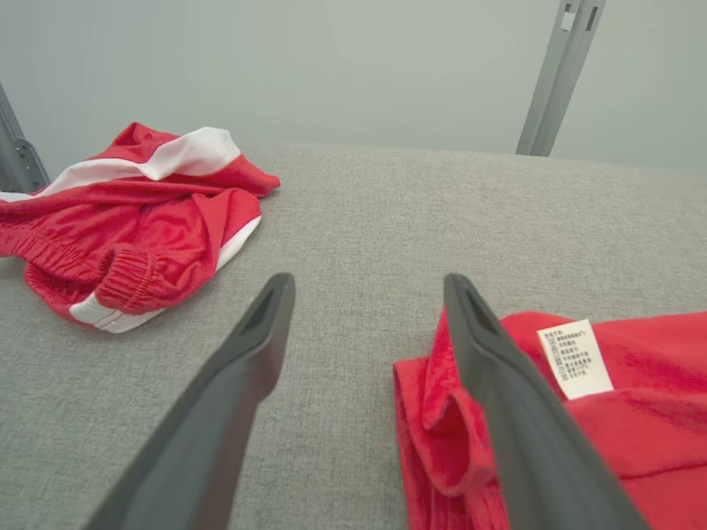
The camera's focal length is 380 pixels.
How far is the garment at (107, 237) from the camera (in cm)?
23.8
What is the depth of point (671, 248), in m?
0.271
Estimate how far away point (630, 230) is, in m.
0.288
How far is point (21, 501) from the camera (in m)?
0.141
